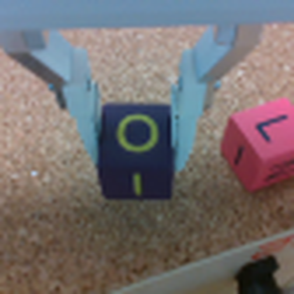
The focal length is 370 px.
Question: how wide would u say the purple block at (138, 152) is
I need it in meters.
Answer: 0.033 m

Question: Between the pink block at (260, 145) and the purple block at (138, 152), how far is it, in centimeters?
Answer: 6.5 cm

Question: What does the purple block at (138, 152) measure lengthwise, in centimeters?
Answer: 4.9 cm

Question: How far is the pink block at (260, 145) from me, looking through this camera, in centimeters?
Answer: 19.1 cm

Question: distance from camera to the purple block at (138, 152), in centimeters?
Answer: 17.5 cm

